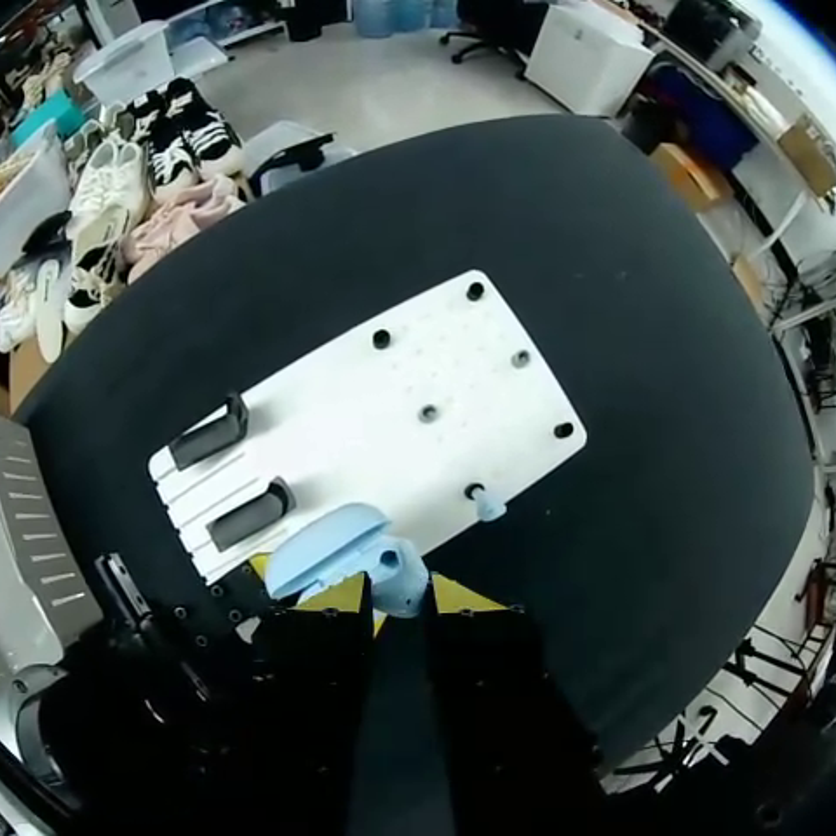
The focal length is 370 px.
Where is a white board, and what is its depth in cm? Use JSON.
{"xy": [340, 431], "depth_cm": 24.3}
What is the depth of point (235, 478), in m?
0.24
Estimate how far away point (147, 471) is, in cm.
24.2
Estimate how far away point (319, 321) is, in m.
0.26
